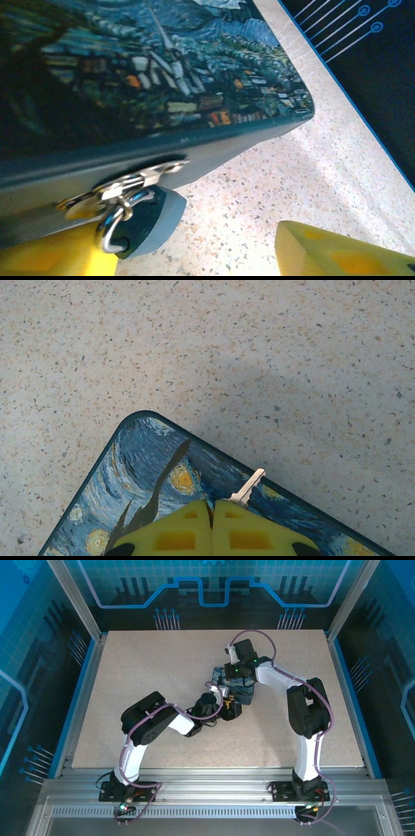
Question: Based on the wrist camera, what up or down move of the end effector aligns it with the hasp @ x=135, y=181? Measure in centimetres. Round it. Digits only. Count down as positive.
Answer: -4

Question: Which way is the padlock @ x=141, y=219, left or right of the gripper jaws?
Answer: left

